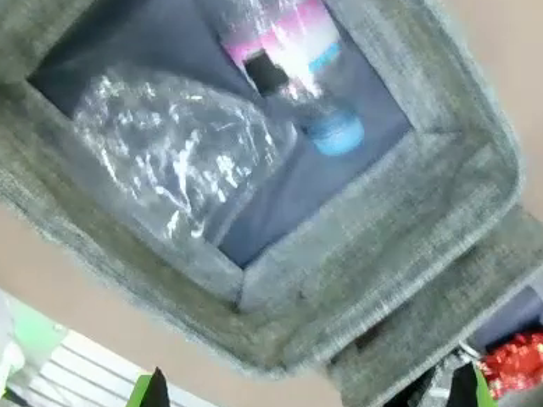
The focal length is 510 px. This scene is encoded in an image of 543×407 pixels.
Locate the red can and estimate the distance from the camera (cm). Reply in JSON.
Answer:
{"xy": [524, 357], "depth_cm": 44.4}

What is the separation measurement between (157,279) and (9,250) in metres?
0.121

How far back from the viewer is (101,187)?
1.023 ft

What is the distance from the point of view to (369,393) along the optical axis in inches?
14.29

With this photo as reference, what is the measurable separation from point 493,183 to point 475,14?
123 millimetres

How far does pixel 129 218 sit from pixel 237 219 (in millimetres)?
75

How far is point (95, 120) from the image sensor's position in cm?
29.8

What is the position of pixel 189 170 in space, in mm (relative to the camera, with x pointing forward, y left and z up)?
(326, 53, 22)

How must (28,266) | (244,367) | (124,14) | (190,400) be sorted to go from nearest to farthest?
(124,14) < (244,367) < (28,266) < (190,400)

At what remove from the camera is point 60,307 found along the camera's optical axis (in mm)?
356

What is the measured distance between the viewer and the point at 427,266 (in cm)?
29.9

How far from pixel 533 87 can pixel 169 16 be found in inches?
10.81

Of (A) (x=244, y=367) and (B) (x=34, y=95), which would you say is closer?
(B) (x=34, y=95)

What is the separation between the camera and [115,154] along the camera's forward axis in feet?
1.017

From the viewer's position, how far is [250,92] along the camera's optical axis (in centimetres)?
31.3

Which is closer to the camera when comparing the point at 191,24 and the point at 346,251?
the point at 191,24

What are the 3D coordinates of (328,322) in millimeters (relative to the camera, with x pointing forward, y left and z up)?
(323, -38, -78)

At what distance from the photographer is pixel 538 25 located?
33.2 cm
